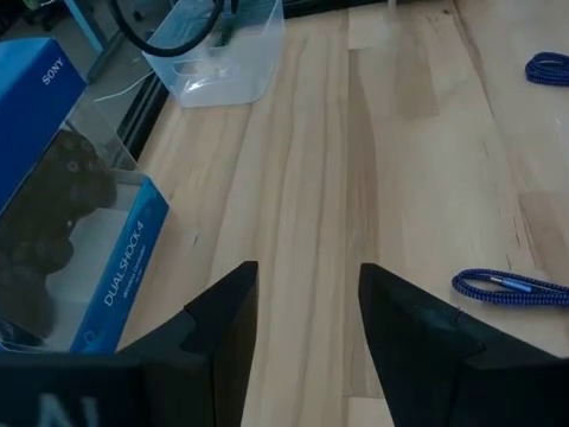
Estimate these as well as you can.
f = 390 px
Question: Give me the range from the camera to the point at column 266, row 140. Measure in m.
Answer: 0.422 m

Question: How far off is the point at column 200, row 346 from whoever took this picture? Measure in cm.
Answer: 6.1 cm

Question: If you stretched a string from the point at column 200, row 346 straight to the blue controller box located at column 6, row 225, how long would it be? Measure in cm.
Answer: 23.0 cm

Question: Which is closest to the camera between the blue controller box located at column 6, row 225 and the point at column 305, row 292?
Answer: The blue controller box located at column 6, row 225

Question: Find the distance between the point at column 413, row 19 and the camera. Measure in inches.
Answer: 20.0 in

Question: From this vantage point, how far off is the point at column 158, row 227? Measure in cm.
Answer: 36.9 cm

